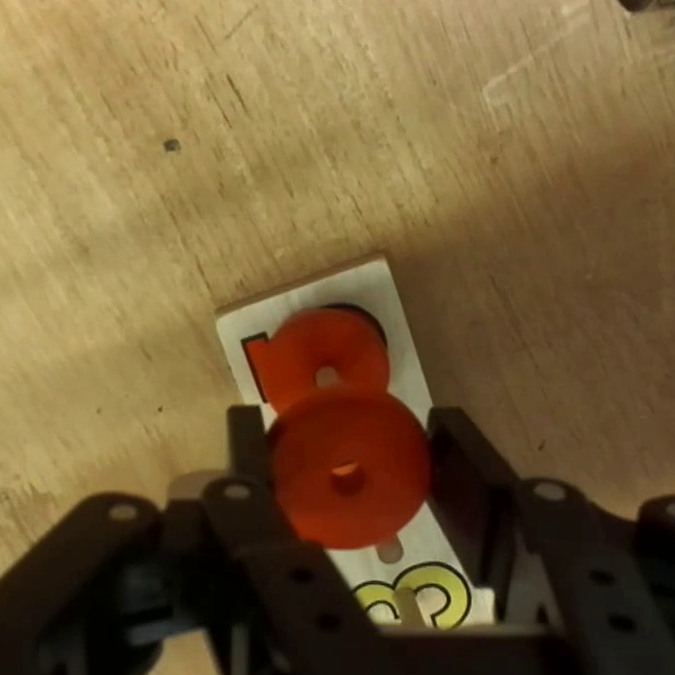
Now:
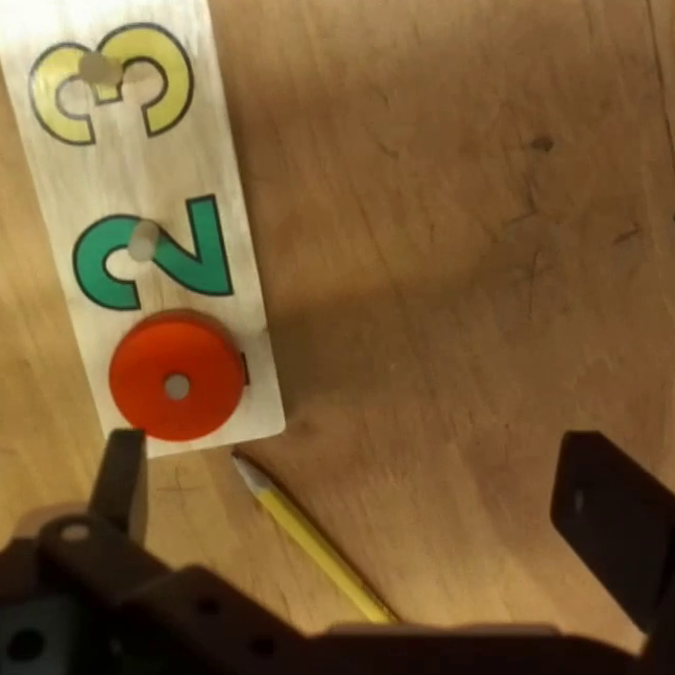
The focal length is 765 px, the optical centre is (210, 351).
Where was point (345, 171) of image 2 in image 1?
hidden
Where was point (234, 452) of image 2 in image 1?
out of view
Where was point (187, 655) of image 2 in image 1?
on the gripper
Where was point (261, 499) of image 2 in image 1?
out of view
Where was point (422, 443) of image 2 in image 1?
out of view
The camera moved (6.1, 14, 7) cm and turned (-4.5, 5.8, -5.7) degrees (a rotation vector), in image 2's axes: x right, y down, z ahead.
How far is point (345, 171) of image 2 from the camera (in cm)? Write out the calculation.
In image 1: hidden, so can't triangulate
Depth ≈ 21.0 cm
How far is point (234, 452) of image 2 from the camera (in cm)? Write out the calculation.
In image 1: out of view, so can't triangulate
Depth ≈ 23.8 cm
